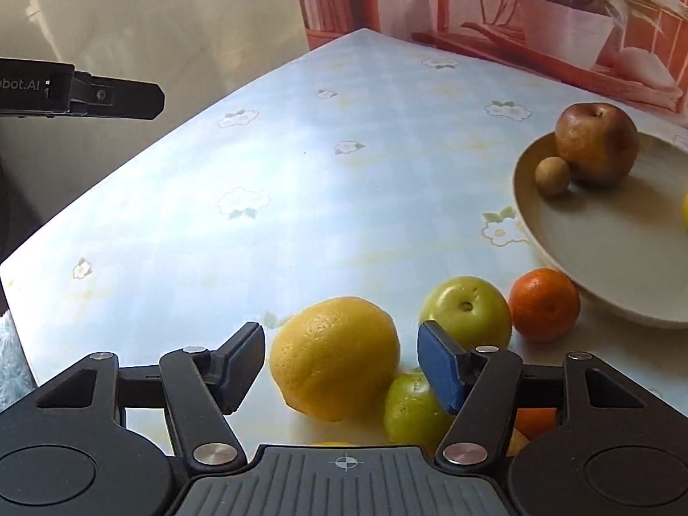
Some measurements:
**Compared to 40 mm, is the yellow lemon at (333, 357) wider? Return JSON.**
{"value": true}

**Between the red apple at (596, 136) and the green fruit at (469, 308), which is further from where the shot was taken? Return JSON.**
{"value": "red apple"}

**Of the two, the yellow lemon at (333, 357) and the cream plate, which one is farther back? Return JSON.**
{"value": "cream plate"}

